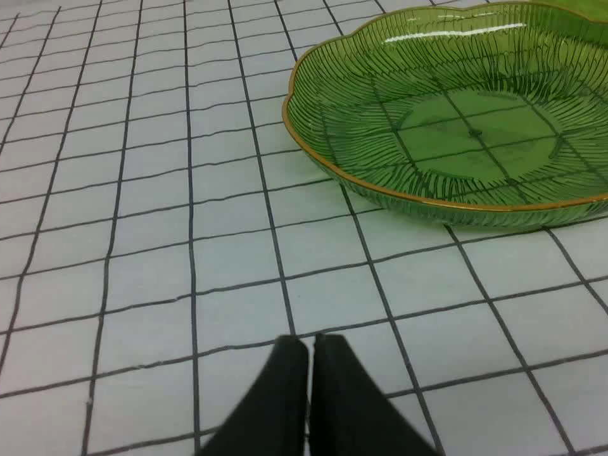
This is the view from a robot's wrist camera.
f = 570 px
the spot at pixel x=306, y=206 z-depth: 345 mm
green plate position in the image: x=334, y=82
